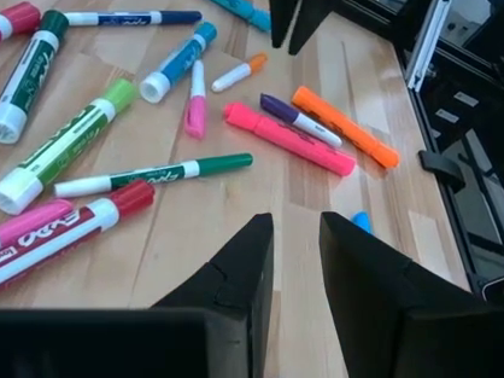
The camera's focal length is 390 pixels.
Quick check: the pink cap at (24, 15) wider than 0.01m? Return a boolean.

True

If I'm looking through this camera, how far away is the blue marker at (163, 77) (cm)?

30.0cm.

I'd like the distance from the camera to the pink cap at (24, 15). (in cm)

27.6cm.

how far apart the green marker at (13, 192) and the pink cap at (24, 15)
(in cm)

15.1cm.

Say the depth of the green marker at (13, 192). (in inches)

7.8in.

